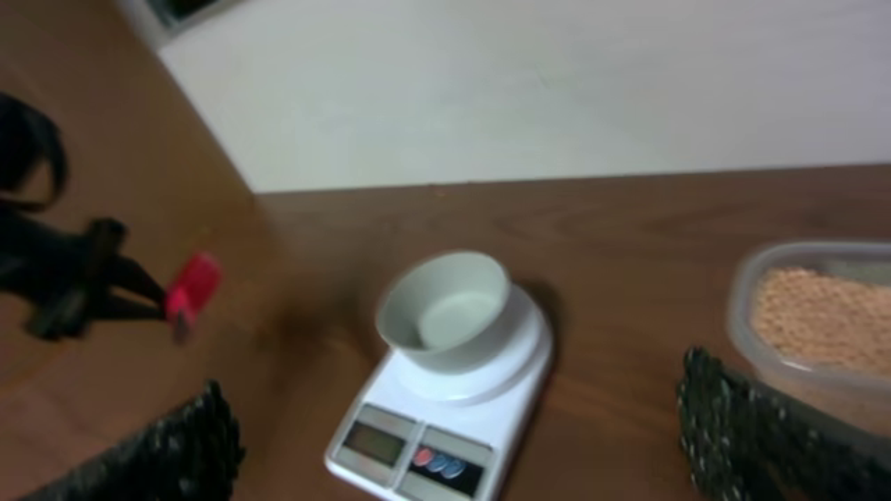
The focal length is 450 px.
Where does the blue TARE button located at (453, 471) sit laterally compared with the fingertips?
Right by 0.008 m

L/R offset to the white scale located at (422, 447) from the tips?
Left by 0.016 m

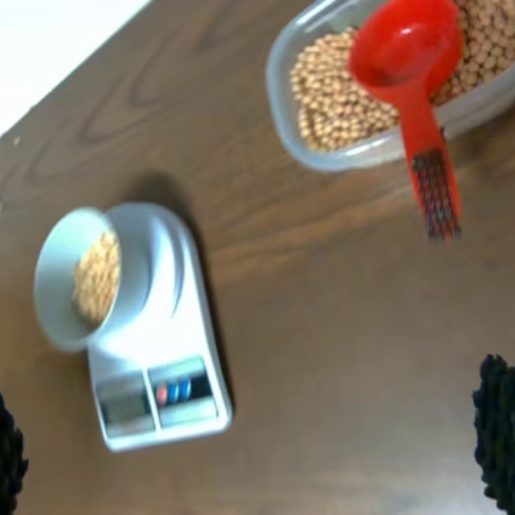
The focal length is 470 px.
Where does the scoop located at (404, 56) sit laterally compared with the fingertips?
Right by 0.109 m

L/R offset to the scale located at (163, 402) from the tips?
Left by 0.061 m

